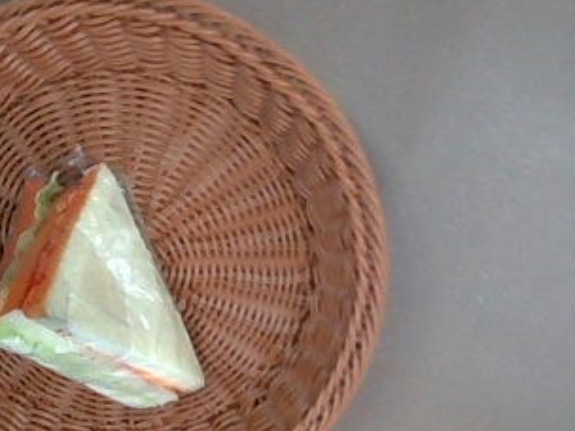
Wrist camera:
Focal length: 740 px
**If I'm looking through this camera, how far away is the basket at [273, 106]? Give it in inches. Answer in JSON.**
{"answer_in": 15.6}

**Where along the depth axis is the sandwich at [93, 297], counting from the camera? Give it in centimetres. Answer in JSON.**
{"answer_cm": 34.3}

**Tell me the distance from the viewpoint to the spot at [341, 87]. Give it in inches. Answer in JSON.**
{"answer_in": 17.1}

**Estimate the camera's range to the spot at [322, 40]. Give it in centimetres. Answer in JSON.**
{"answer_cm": 43.2}

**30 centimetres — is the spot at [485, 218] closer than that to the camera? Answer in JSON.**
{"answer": false}

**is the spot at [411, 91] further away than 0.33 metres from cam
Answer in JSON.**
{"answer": true}

